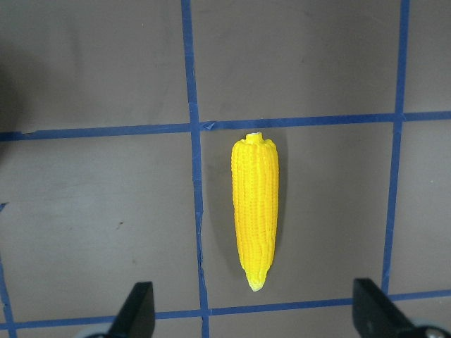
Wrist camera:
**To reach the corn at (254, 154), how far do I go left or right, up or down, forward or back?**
Right by 0.015 meters, up by 0.055 meters and forward by 0.189 meters.

